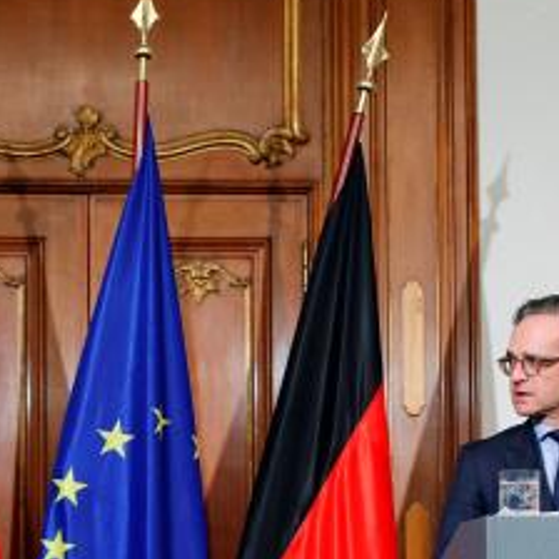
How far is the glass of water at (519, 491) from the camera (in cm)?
376.2
